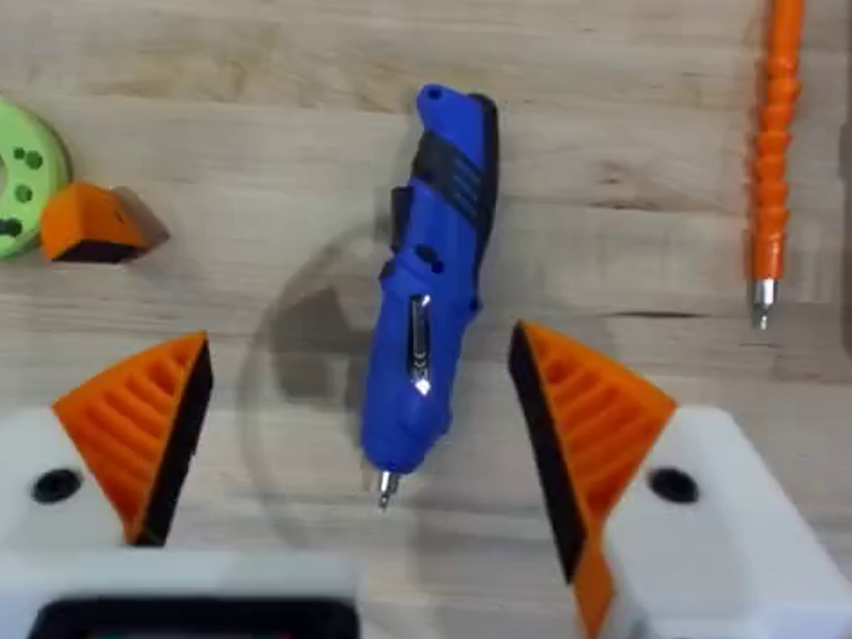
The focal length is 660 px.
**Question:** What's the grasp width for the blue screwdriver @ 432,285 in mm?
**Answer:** 53 mm

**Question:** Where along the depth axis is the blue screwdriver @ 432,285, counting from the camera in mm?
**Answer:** 337 mm

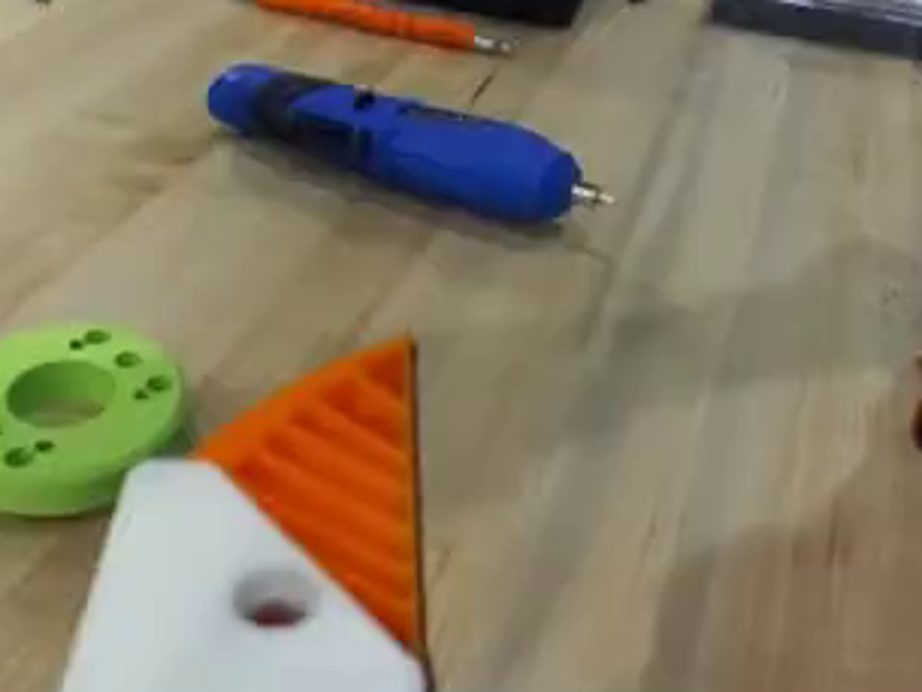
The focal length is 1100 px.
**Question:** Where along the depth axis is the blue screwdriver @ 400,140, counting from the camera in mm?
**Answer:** 555 mm

